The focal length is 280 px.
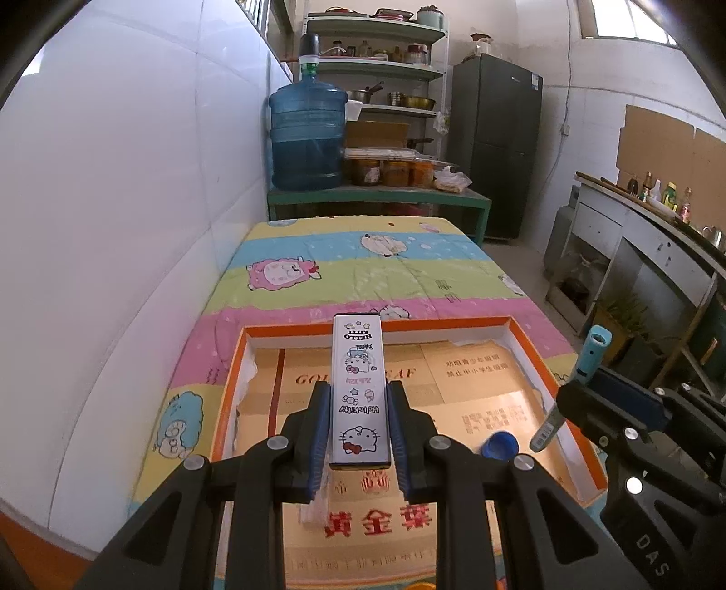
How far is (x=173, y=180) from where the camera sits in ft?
0.84

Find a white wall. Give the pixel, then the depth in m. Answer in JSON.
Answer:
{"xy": [136, 227], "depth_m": 0.198}

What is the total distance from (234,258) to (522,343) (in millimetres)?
477

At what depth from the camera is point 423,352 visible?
288 millimetres

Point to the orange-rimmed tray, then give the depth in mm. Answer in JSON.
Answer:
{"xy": [227, 390], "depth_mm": 205}

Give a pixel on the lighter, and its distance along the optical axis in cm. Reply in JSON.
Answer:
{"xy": [590, 359], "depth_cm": 9.6}

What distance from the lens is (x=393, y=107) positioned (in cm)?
152.5

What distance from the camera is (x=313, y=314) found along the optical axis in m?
0.34

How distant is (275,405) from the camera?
0.22 m

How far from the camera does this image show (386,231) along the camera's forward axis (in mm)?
578

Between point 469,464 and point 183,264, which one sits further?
point 183,264

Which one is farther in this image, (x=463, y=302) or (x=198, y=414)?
(x=463, y=302)

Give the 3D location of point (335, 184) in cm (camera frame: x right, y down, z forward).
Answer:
(-8.3, -45.5, 87.8)

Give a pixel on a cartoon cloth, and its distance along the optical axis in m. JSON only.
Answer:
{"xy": [363, 272], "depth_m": 0.427}

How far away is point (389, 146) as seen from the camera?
2.992ft

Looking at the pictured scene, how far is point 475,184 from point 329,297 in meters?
1.84

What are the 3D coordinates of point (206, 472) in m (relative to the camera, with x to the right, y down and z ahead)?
(-0.044, 0.045, 0.062)

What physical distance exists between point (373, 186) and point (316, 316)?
75.3cm

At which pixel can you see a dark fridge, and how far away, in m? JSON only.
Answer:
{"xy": [495, 145], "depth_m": 1.523}

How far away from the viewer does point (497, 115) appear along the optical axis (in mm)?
1369

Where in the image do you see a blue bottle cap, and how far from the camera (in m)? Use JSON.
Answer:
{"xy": [499, 447], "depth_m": 0.189}

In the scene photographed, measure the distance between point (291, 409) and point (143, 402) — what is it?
0.15 metres

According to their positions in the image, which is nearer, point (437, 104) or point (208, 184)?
point (208, 184)
